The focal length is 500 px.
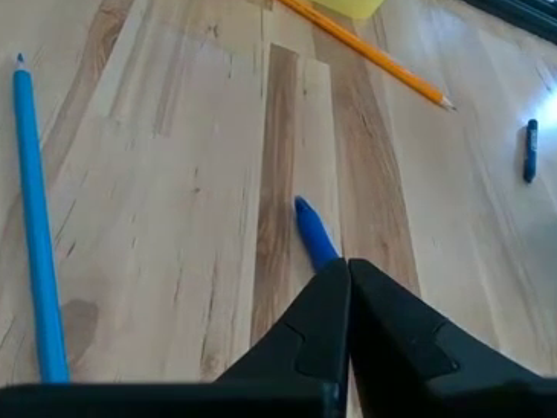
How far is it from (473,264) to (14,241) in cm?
22.4

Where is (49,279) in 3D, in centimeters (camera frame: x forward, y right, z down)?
(17.7, -8.0, 2.5)

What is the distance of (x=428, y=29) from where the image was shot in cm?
43.8

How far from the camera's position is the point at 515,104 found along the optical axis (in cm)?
41.9

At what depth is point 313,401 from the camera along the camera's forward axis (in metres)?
0.035

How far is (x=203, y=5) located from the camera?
0.322 metres

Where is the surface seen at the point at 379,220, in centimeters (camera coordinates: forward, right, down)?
(26.5, 5.5, 0.6)

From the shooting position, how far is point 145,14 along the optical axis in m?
0.293

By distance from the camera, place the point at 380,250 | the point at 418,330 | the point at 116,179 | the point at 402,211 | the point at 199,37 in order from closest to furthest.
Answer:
the point at 418,330, the point at 116,179, the point at 380,250, the point at 402,211, the point at 199,37

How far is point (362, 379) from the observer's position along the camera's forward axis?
89 mm

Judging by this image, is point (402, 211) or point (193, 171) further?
point (402, 211)

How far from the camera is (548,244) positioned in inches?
12.30

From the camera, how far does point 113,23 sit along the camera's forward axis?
0.277 m

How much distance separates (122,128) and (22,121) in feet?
0.138

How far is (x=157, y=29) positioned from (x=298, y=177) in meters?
0.123

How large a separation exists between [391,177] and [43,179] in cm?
18.4

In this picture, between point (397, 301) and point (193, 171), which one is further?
point (193, 171)

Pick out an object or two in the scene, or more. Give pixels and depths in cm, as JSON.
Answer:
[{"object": "blue pen", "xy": [315, 234], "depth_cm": 23.2}]
